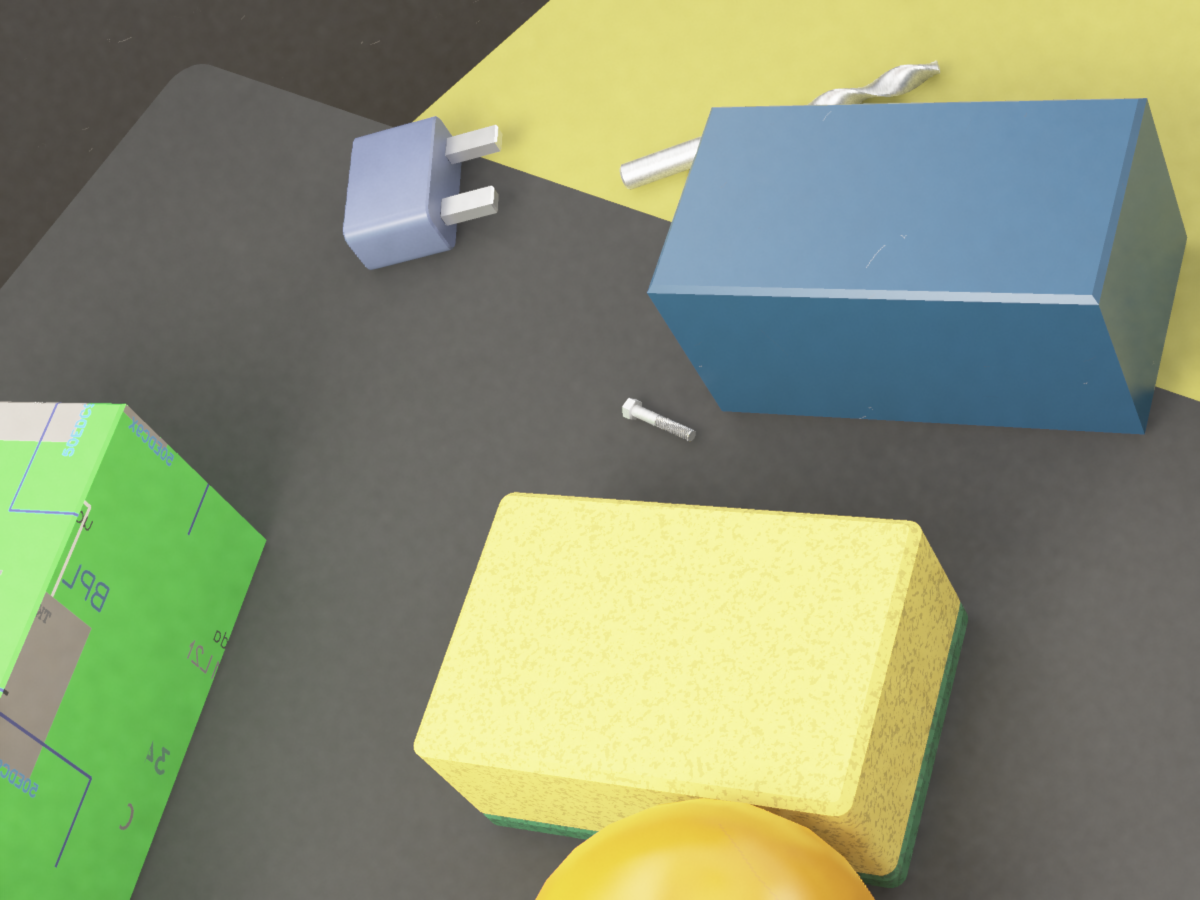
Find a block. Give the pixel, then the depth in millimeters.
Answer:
(928,262), 445 millimeters

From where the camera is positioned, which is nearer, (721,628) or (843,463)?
(721,628)

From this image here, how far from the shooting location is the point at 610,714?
16.94 inches

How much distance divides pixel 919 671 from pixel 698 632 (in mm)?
45

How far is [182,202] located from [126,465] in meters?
0.158

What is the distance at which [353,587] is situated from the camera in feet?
1.735

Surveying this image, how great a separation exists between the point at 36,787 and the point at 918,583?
0.202 m

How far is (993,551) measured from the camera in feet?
1.519

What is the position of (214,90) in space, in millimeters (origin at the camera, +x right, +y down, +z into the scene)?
(-120, -112, 657)

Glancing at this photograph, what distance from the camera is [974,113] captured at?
46.2 centimetres

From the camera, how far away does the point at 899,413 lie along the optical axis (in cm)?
48.6

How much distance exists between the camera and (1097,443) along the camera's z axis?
0.467 m

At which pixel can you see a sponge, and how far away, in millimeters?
[699,670], 428 millimeters

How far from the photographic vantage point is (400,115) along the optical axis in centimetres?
90.3

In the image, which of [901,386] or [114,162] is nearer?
[901,386]

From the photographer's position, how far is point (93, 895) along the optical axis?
49.2cm

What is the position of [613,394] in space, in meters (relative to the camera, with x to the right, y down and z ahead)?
(0.003, -0.014, 0.529)

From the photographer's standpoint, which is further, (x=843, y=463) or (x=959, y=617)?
(x=843, y=463)

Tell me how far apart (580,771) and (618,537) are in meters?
0.054
